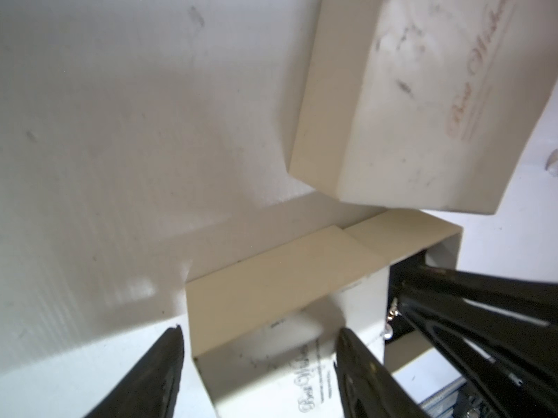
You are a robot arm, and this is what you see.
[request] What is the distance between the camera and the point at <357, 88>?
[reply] 6.7 centimeters.
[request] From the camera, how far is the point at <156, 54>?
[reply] 6.7 centimeters.
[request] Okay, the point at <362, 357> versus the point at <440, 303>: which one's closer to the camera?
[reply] The point at <362, 357>.
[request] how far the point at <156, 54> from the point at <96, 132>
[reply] 2.9 centimeters.
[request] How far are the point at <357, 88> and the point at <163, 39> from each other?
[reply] 5.9 centimeters.
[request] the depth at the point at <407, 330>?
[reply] 14.4 centimeters.
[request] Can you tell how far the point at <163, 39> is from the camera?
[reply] 6.7 centimeters.
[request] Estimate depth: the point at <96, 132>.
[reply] 6.7 centimeters.
